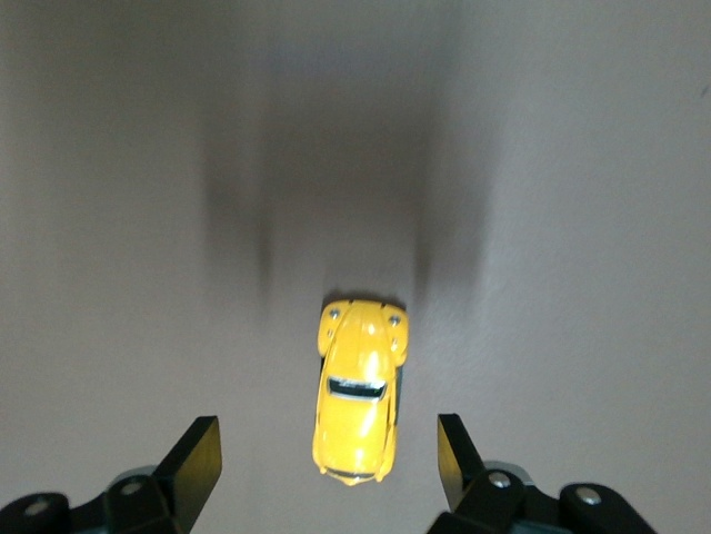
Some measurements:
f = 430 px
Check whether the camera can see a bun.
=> No
